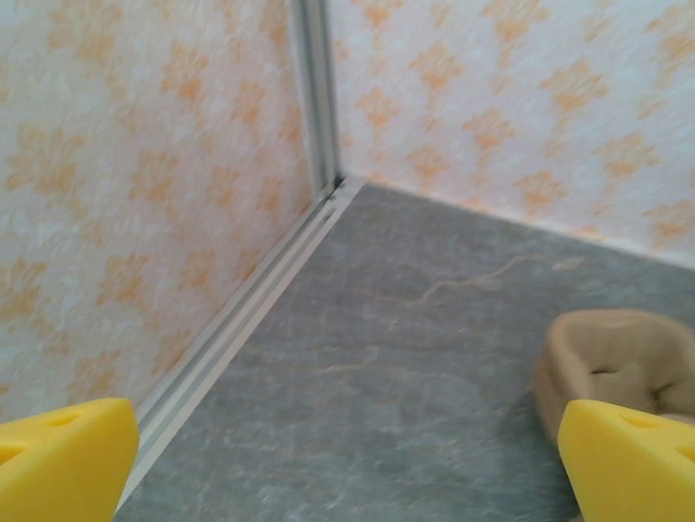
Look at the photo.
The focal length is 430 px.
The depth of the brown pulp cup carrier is 13 in.
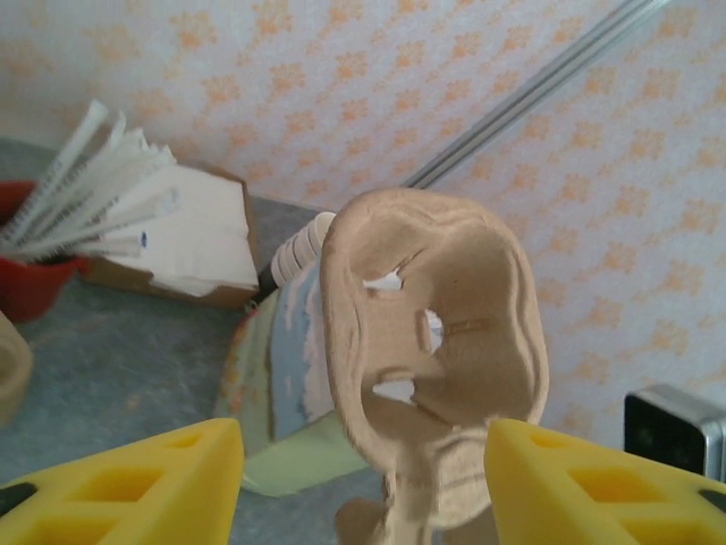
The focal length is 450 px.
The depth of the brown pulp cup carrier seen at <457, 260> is 8 in.
